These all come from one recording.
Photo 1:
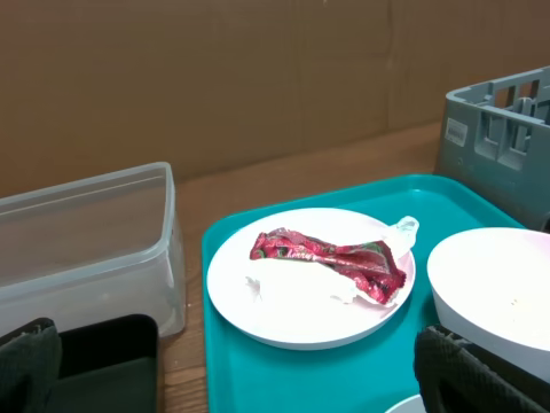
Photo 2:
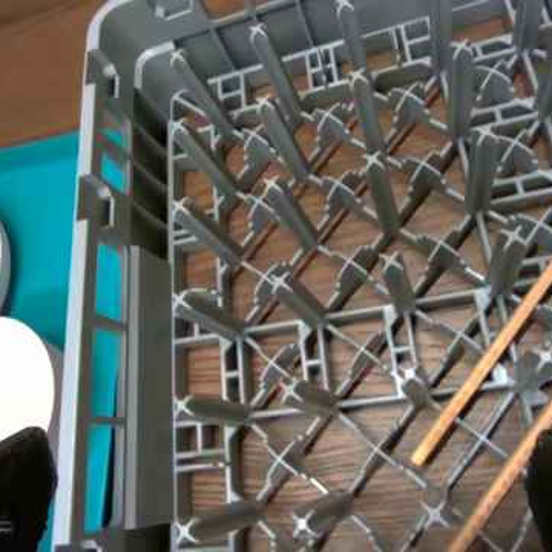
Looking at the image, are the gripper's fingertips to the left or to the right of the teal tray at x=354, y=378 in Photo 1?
left
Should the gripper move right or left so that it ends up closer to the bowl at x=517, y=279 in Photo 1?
right
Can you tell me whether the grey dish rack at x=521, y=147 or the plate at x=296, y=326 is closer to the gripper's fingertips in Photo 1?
the plate
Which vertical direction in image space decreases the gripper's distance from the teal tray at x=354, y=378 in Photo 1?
down
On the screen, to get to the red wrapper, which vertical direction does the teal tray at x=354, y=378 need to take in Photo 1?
up
